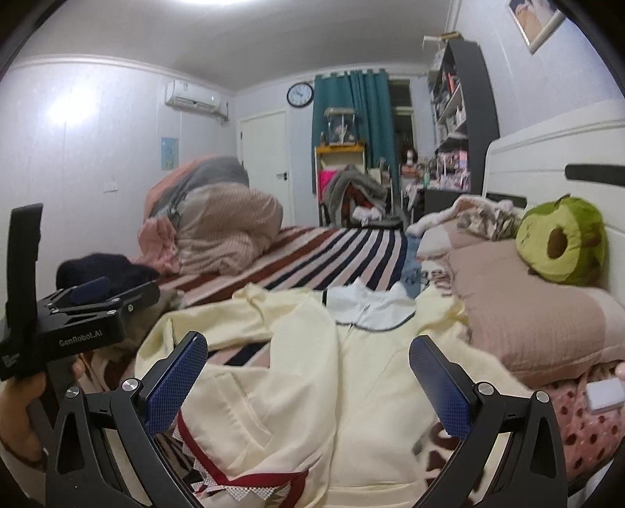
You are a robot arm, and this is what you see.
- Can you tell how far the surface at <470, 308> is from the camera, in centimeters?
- 41.4 cm
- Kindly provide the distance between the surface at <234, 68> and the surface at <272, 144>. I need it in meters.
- 1.360 m
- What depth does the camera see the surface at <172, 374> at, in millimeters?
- 76 mm
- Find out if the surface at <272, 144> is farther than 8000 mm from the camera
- no
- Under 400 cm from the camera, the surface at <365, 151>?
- yes
